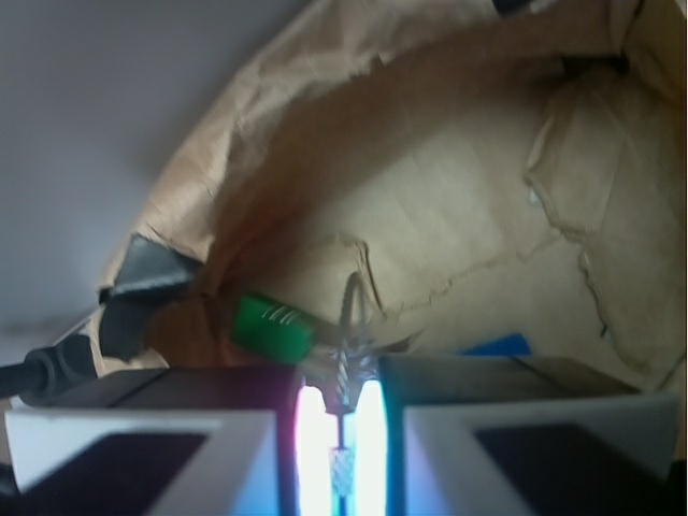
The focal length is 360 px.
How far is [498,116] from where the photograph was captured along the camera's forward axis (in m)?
0.18

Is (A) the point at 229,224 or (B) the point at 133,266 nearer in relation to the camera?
(B) the point at 133,266

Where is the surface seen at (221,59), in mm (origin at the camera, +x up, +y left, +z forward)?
(129, 66, 218)

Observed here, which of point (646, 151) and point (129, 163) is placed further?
point (129, 163)

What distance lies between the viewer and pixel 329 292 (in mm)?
207

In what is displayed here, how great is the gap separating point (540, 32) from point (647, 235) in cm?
11.9

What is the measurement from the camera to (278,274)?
21.3 cm

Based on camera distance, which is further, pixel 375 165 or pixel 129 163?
pixel 129 163

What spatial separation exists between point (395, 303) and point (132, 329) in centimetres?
13.5

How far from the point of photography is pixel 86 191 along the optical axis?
248 millimetres

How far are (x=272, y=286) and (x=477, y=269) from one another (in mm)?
117

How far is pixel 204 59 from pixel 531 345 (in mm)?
254

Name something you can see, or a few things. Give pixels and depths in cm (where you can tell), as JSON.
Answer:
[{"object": "green block", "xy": [274, 326], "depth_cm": 19.8}, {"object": "blue block", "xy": [500, 346], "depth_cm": 18.2}, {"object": "silver keys", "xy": [350, 348]}]

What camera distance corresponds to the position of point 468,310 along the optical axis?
0.622ft

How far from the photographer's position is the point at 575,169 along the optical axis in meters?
0.17

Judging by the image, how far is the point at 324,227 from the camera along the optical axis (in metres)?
0.21

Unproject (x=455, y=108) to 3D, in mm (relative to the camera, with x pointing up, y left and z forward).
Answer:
(83, -69, 187)

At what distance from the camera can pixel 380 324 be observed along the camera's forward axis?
0.655 feet
